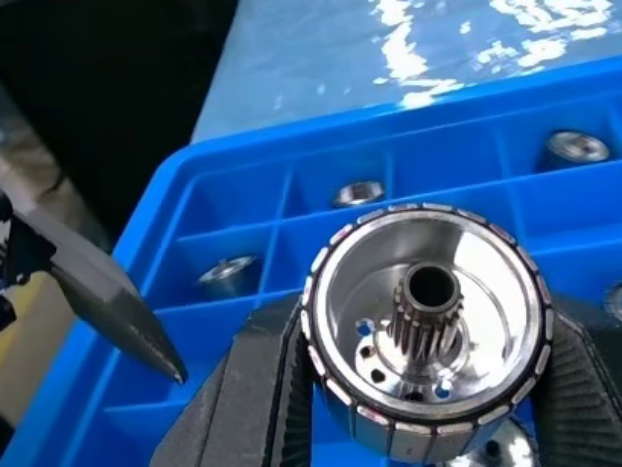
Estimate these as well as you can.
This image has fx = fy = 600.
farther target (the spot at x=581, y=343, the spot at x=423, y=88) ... The spot at x=423, y=88.
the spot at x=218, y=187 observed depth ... 12.6 in.
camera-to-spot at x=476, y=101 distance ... 10.6 in.
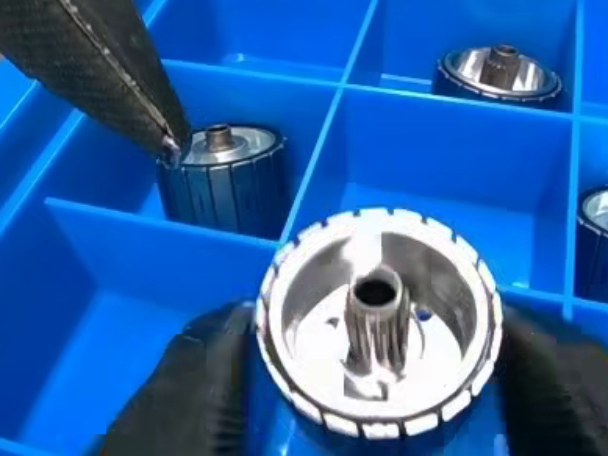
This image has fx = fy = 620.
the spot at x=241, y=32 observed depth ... 7.6 in.
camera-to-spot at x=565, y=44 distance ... 6.5 in.
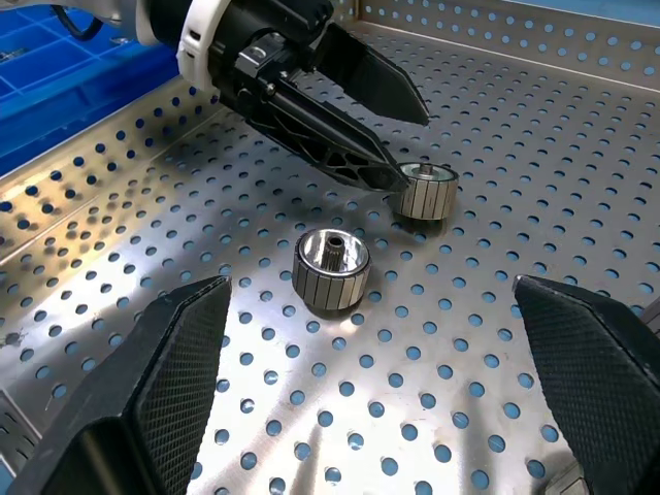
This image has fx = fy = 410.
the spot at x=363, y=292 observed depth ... 8.0 in.
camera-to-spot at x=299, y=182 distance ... 10.2 in.
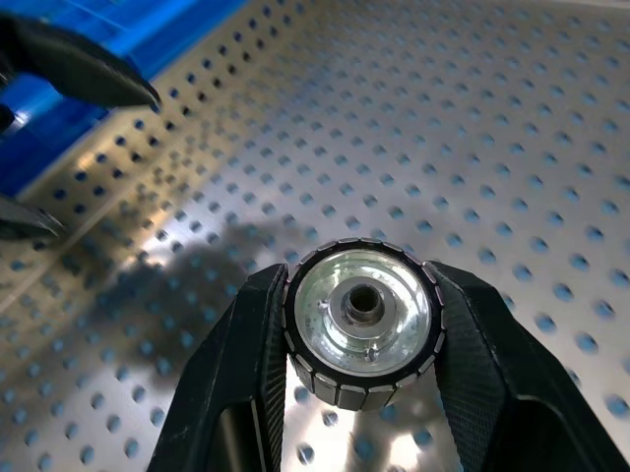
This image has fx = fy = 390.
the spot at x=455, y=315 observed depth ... 3.2 in.
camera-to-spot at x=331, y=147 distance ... 9.8 in.
